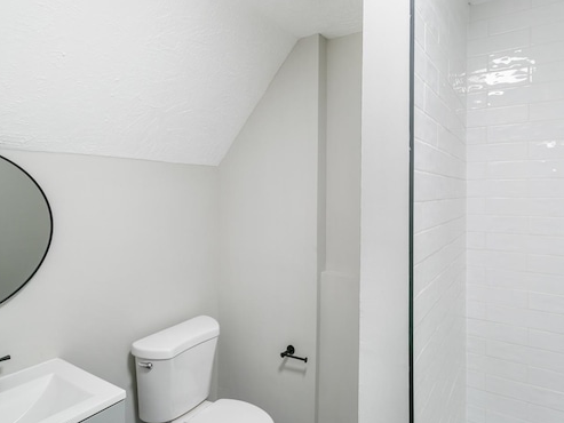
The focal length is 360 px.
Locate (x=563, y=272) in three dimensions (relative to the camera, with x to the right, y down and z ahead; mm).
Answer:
(1126, 244, 1333)

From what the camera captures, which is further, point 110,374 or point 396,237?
point 110,374

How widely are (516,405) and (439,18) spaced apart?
1.54 m

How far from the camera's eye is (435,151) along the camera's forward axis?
38.9 inches

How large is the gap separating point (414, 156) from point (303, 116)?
3.79ft

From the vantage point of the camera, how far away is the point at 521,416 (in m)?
1.41

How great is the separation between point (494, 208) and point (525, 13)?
80 centimetres

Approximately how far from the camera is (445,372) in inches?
46.1

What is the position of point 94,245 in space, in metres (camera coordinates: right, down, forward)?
(-0.81, 0.15, 1.64)

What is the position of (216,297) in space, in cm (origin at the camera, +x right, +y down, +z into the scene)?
(-39, 53, 220)

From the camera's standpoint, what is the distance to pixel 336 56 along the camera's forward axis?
1.82 m

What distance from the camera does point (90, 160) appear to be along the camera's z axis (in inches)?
63.8

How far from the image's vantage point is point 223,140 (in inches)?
81.7

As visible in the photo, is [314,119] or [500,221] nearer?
[500,221]

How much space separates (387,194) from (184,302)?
154 cm

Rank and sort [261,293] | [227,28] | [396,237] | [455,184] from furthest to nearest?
[261,293], [227,28], [455,184], [396,237]

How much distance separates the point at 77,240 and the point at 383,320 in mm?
1352

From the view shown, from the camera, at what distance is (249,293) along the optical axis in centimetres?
208

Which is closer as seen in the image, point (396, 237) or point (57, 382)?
point (396, 237)

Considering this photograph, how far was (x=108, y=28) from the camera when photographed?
130 centimetres

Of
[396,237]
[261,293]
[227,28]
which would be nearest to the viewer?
[396,237]

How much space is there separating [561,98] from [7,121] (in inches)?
79.9

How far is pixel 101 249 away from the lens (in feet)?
5.45
